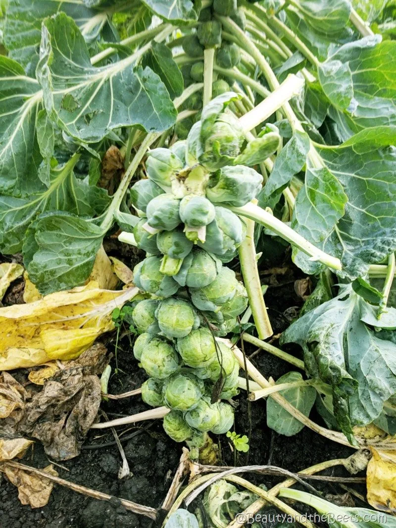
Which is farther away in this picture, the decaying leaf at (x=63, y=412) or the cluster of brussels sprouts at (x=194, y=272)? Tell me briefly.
The farther one is the decaying leaf.
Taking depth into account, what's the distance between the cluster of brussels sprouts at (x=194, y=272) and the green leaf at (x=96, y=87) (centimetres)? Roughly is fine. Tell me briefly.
29 cm or so.
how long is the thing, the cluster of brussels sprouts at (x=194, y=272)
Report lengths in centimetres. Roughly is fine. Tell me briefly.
About 26 cm, I think.
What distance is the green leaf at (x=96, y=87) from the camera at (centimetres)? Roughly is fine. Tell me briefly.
Approximately 59 cm.
